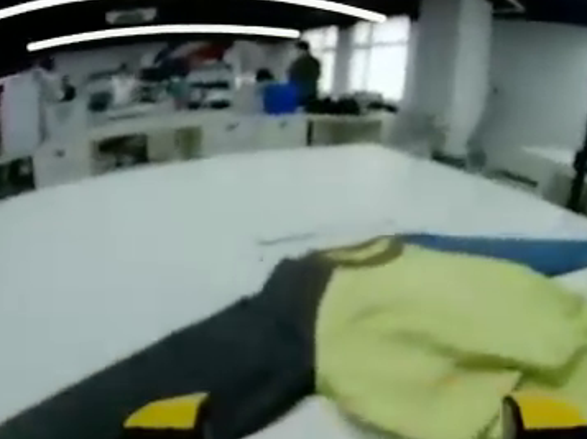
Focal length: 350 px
**Question:** In this photo, does pixel (355, 204) lie less than 39 cm from the point the shot was taken from?
**Answer:** No

**Question:** pixel (586, 74) vs pixel (176, 83), which is further away
**Answer:** pixel (176, 83)

**Question:** Verify: pixel (507, 193) has smaller depth from the camera than pixel (140, 22).
**Answer:** Yes

**Question:** How far away does pixel (165, 86) sit from the point where this was shot? Report lengths in cm.
**Answer:** 537

**Question:** At what distance from the camera does pixel (533, 120) appear? Report lengths in cm.
**Answer:** 371

**Question:** need distance pixel (507, 193) to pixel (533, 120)
Report lengths in cm.
**Answer:** 411

**Question:** Please estimate how far pixel (586, 74) lies from pixel (176, 83). Report lengths in cm.
**Answer:** 613

